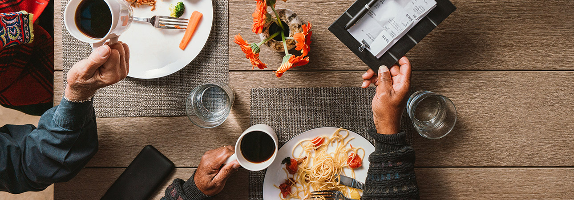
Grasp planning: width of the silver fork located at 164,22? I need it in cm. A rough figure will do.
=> 2 cm.
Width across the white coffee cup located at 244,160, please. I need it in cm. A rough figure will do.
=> 8 cm.
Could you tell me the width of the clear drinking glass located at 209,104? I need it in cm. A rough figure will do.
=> 8 cm.
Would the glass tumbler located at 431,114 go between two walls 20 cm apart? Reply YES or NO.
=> YES.
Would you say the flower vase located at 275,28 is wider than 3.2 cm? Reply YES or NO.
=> YES.
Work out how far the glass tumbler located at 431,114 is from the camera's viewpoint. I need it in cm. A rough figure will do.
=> 68 cm.
